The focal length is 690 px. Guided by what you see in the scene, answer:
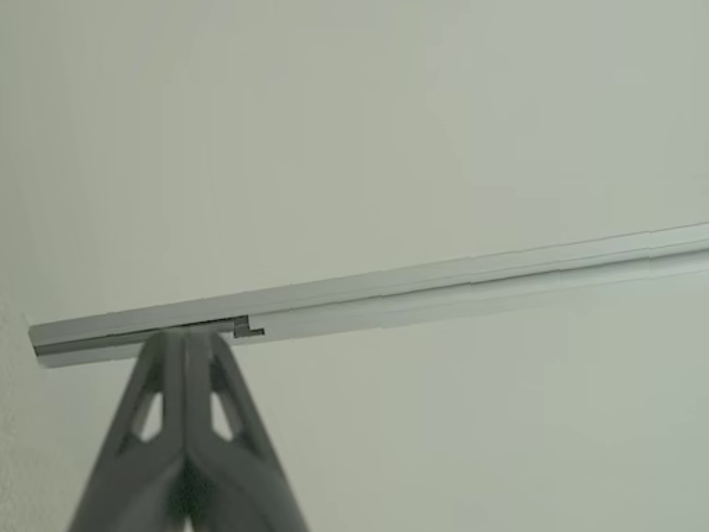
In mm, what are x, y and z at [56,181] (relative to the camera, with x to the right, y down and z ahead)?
(-299, -89, 658)

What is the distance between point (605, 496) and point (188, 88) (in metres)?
0.699

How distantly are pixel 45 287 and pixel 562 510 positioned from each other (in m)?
0.688

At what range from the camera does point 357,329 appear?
77.8 cm

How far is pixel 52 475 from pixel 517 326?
1.799 feet

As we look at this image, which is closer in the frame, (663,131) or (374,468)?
(663,131)

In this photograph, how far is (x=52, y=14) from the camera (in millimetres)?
599

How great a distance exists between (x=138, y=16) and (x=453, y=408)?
55.0cm

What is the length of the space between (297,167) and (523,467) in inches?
18.39

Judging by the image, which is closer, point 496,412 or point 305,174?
point 305,174

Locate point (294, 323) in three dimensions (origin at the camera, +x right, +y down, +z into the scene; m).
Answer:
(-0.065, 0.063, 0.770)

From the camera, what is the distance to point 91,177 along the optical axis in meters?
0.662

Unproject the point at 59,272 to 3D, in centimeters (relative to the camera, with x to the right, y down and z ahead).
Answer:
(-31.5, 0.4, 69.6)

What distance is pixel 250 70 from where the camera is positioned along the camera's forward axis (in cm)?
64.9

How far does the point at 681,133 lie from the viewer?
73.7 centimetres

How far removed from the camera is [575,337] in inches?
32.10

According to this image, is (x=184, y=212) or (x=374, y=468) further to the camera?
(x=374, y=468)

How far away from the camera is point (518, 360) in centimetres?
81.7

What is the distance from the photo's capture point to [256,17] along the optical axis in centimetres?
63.1

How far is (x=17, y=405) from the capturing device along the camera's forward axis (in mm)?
362

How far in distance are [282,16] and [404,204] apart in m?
0.220
